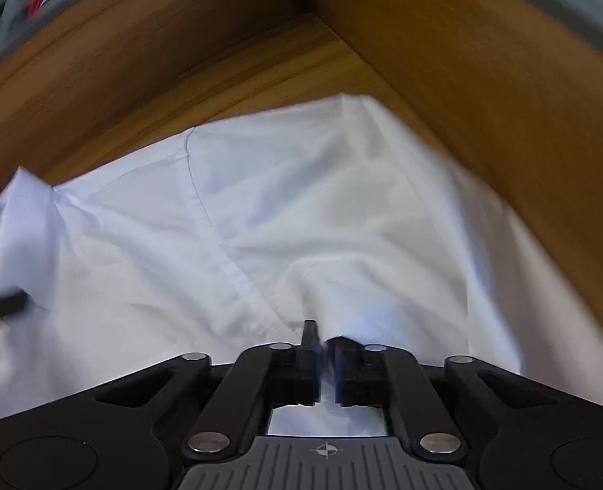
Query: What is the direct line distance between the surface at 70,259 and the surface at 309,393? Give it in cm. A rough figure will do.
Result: I get 25 cm.
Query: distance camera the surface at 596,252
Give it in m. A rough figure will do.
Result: 0.14 m, roughly.
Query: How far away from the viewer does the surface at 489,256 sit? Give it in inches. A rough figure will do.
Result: I'd estimate 7 in.
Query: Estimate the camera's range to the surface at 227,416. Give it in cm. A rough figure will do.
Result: 7 cm.
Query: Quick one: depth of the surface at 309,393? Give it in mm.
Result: Approximately 91 mm.
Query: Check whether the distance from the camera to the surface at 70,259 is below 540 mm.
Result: yes
